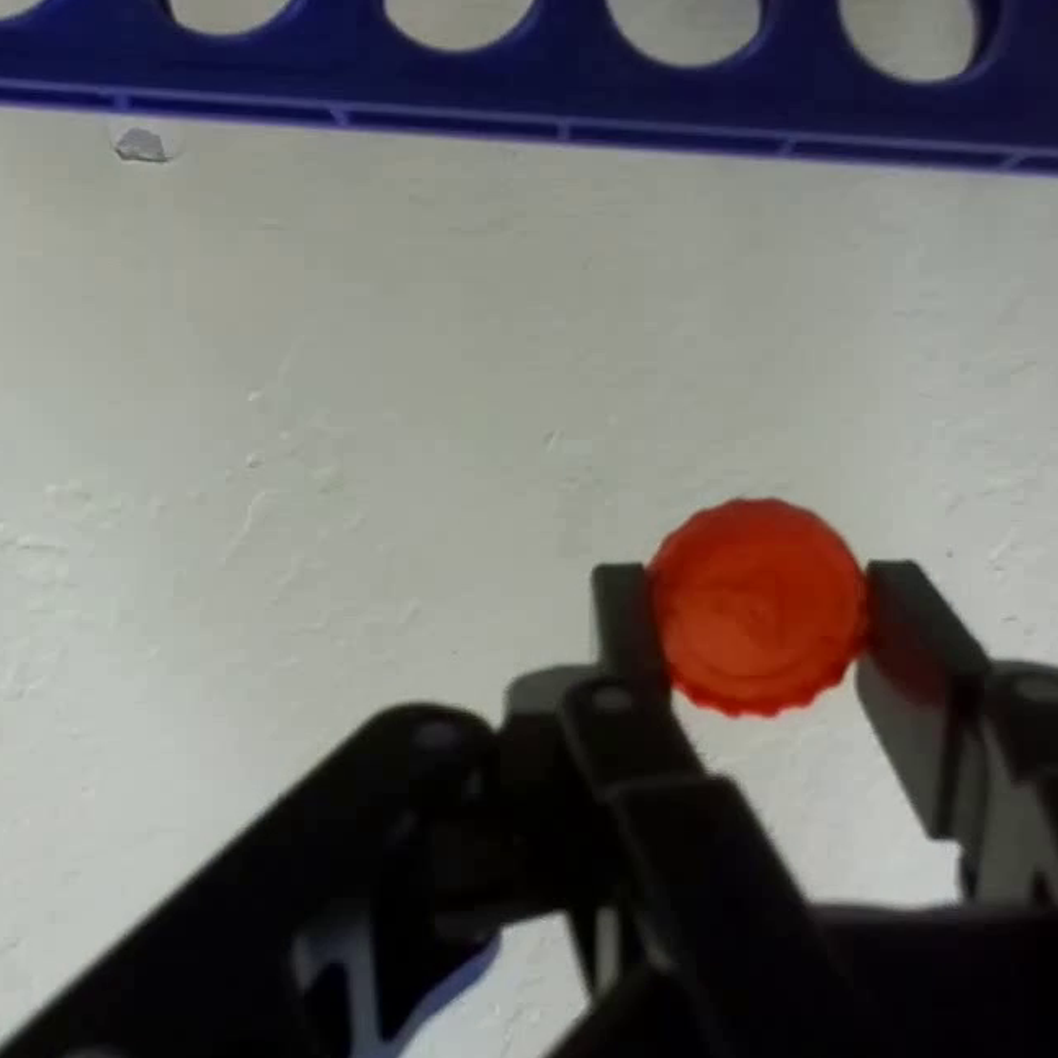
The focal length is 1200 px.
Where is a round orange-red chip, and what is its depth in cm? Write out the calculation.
Position in the image: (754, 571)
Endpoints: (735, 501), (785, 707)
Apparent size = sqrt((785 - 735)**2 + (707 - 501)**2) = 212 px
Real size ~ 2.8 cm
Distance = focal length * real size / apparent size = 1200 * 2.8 / 212 = 15.8 cm
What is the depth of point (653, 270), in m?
0.341
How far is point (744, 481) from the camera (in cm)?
34.9
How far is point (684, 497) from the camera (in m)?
0.347
